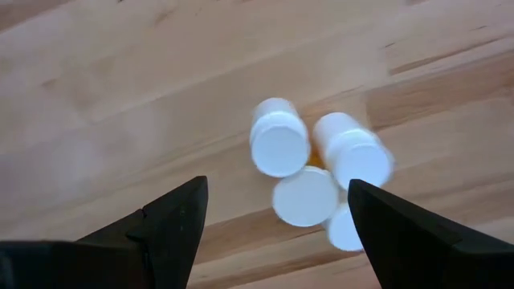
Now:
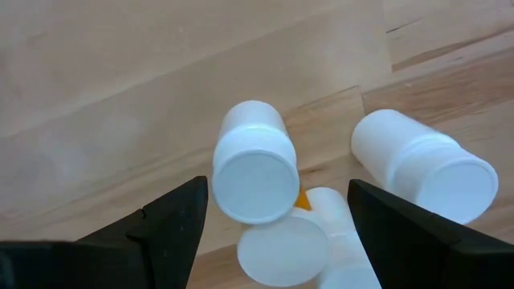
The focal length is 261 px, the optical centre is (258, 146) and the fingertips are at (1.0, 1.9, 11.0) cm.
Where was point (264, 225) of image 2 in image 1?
[289, 177]
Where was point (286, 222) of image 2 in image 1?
[303, 175]
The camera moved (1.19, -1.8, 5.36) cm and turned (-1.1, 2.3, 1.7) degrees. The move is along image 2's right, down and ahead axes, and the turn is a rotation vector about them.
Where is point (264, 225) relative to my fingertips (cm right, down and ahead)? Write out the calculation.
In image 1: (289, 177)
Lens distortion: small
With the camera's turn undone = (289, 177) rotated by (1.1, -2.3, -1.7) degrees = (279, 171)
Parallax in y = 171 - 225 = -54 px
Pixels from centre = 171 - 146 = 25 px
Depth = (focal length * move down - pixels from centre * move ahead) / parallax = (261 * (-1.8) - 25 * 5.36) / (-54) = (-469.8 - 134) / (-54) = -603.8 / (-54) = 11.2 cm
Right of the camera = (x - centre x) * depth / focal length = (264 - 258) * 11.2 / 261 = 0.3 cm
Down from the camera = (y - centre y) * depth / focal length = (225 - 146) * 11.2 / 261 = 3.4 cm
From the fingertips = (right, down, depth) - fingertips = (0.3, 3.4, 11.2) - (1.0, 1.9, 11.0) = (-0.7, 1.5, 0.2) cm
Is that point where the fingertips would close? maybe
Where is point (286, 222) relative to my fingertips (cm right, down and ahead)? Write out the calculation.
In image 1: (303, 175)
Lens distortion: small
With the camera's turn undone = (303, 175) rotated by (1.1, -2.3, -1.7) degrees = (293, 169)
Parallax in y = 169 - 222 = -53 px
Pixels from centre = 169 - 146 = 23 px
Depth = (focal length * move down - pixels from centre * move ahead) / parallax = (261 * (-1.8) - 23 * 5.36) / (-53) = (-469.8 - 123.28) / (-53) = -593.08 / (-53) = 11.2 cm
Right of the camera = (x - centre x) * depth / focal length = (286 - 258) * 11.2 / 261 = 1.2 cm
Down from the camera = (y - centre y) * depth / focal length = (222 - 146) * 11.2 / 261 = 3.3 cm
From the fingertips = (right, down, depth) - fingertips = (1.2, 3.3, 11.2) - (1.0, 1.9, 11.0) = (0.2, 1.4, 0.2) cm
Is that point where the fingertips would close? maybe
